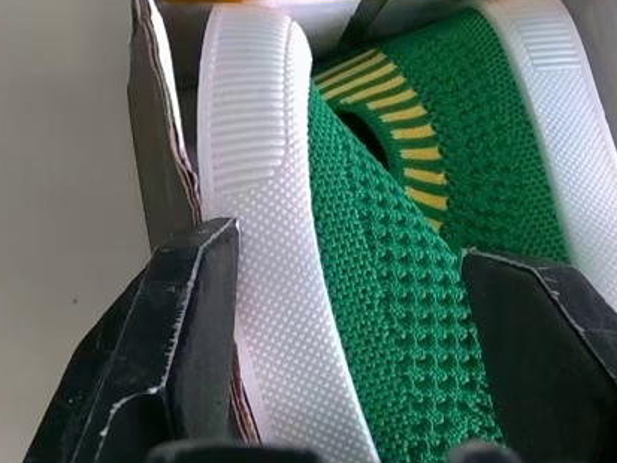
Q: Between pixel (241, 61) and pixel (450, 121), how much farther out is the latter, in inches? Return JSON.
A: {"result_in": 1.2}
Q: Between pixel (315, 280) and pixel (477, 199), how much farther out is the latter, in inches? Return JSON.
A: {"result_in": 1.5}
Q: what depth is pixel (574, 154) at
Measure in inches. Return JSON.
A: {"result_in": 5.0}
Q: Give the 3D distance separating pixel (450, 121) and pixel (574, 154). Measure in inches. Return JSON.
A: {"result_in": 1.2}
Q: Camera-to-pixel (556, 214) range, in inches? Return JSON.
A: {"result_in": 4.9}
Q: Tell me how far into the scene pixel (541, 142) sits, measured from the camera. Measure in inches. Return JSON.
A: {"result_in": 5.1}
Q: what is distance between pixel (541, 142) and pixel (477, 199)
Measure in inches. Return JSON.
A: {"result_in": 0.7}
